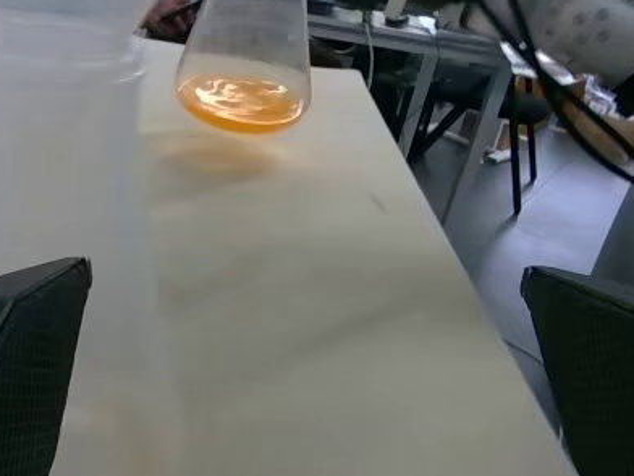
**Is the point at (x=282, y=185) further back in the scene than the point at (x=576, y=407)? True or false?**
true

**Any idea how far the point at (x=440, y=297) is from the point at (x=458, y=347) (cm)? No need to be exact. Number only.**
4

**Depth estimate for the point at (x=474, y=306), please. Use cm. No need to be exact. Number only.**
33

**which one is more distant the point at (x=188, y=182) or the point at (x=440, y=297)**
point at (x=188, y=182)

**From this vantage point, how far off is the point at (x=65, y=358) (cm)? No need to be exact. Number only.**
9

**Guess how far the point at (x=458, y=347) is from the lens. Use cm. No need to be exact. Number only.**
29

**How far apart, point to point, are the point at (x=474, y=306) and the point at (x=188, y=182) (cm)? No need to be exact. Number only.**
18

